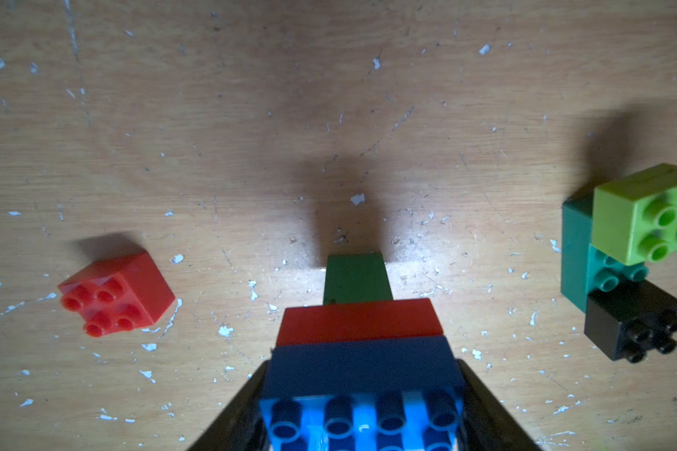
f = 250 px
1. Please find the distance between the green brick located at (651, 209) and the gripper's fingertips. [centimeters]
13.4
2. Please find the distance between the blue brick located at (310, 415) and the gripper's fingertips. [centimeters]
2.8
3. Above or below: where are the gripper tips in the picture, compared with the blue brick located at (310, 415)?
above
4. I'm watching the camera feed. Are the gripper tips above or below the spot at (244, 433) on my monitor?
above
